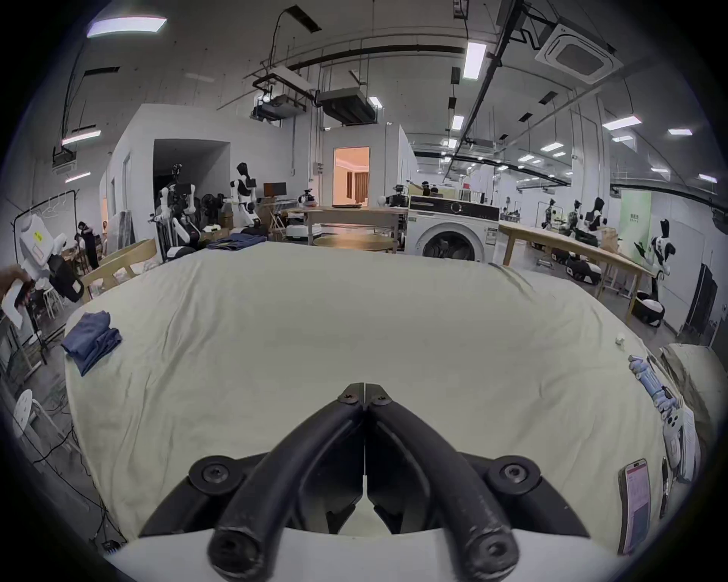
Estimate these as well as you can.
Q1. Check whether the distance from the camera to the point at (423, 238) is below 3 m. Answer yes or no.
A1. Yes.

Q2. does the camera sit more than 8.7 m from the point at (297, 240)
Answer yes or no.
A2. No.

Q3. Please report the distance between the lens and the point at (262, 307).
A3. About 0.46 m.

